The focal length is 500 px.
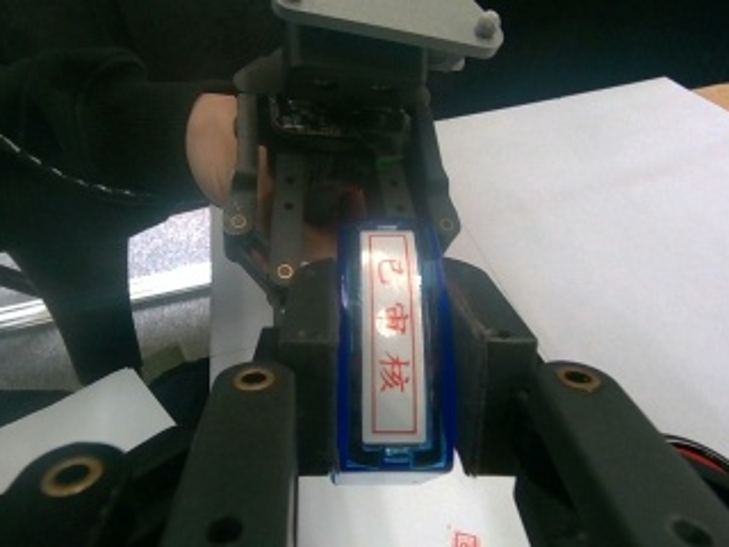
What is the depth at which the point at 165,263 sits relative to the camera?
4.754 ft

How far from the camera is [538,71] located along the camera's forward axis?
1.050 metres

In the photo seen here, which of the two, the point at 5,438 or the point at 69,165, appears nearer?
the point at 69,165

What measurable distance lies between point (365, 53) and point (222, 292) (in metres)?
0.240

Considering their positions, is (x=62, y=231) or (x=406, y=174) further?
(x=62, y=231)

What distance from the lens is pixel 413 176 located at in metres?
0.178

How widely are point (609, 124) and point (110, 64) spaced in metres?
0.436

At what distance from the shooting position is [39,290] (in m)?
0.418

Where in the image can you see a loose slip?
(67, 431)

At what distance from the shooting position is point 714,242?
0.356 metres

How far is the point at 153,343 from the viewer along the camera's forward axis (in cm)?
123.3

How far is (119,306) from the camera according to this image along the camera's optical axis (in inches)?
17.55

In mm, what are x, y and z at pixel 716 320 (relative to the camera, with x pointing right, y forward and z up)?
(212, 308, -28)

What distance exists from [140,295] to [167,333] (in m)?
0.189

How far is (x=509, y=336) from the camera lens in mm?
75

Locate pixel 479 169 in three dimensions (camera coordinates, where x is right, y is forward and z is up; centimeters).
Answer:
(10.2, 44.4, 9.2)

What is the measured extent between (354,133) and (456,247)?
220 millimetres

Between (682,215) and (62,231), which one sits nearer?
(62,231)
